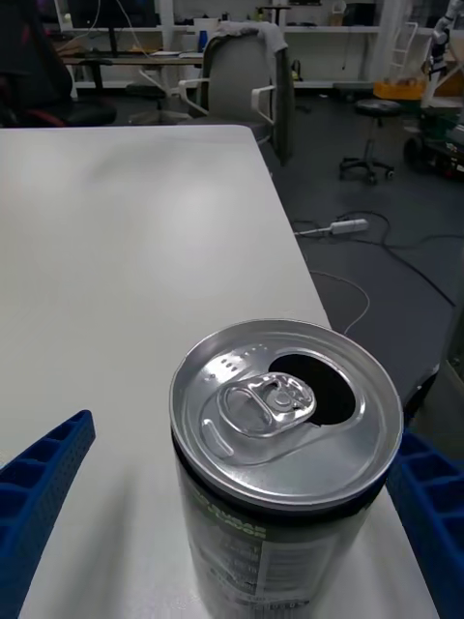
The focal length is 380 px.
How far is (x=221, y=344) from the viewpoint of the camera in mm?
100

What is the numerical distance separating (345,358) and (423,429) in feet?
1.023

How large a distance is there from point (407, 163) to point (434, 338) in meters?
2.112

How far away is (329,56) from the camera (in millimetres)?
5079

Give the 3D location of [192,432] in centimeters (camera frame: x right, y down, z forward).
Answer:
(-0.8, 2.7, 8.3)

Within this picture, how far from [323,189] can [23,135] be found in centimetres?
227.5

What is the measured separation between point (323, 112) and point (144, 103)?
83.16 inches

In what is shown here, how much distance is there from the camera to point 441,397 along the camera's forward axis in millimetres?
327

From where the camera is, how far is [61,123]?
214.8cm

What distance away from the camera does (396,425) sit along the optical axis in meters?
0.084

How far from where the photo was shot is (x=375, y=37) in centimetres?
483.3

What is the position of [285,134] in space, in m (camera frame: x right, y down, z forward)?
(0.335, -1.077, 2.306)

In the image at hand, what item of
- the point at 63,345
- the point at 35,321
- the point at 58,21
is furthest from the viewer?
the point at 58,21

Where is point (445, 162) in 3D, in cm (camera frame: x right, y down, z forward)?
(160.1, -111.0, 281.3)

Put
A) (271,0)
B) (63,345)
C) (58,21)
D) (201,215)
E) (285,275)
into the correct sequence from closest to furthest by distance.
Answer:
(63,345), (285,275), (201,215), (58,21), (271,0)

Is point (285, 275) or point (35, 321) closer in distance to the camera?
point (35, 321)

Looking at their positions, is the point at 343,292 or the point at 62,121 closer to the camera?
the point at 343,292

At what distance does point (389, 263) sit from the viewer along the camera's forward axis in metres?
1.883

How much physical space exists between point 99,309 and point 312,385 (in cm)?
22.4

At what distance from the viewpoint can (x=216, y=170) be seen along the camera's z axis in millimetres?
532

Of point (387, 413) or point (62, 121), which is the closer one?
point (387, 413)

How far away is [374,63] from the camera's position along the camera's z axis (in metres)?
4.903

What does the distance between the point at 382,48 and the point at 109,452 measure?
6.037 meters
